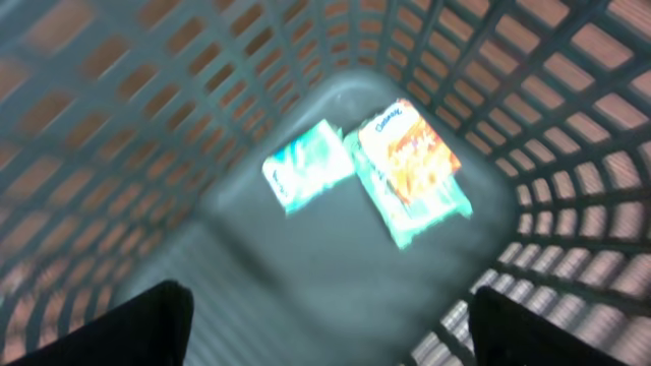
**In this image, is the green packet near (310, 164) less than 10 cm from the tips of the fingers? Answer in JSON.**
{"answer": false}

